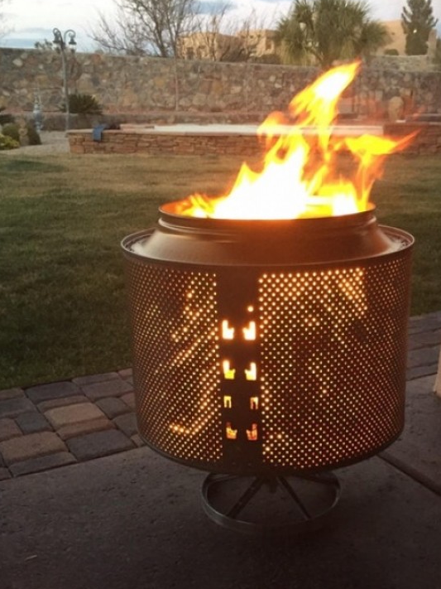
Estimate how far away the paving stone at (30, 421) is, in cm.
333.2
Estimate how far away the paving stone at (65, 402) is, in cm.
358.2
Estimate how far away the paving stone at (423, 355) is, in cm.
419.5
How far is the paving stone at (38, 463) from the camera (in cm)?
295.1
